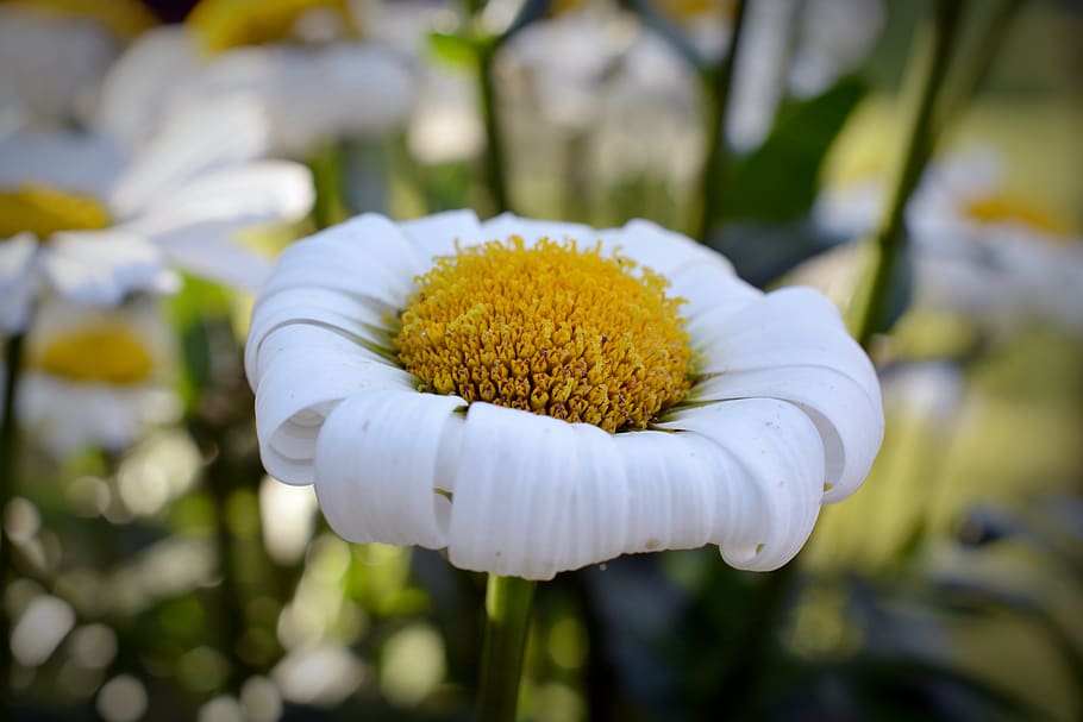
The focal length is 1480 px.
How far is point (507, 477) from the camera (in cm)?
10.8
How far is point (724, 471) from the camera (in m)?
0.113
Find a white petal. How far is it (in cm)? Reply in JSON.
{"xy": [801, 376], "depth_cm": 12.3}
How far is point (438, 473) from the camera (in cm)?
11.0
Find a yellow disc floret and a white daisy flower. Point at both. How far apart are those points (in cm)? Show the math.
Yellow disc floret: at (548, 332), depth ≈ 12.7 cm
White daisy flower: at (593, 377), depth ≈ 12.5 cm
Difference in the image plane ≈ 0.5 cm
Depth difference = 12.7 - 12.5 = 0.2 cm
Distance = √(difference in the image plane² + depth difference²) = √(0.5² + 0.2²) = 0.5 cm
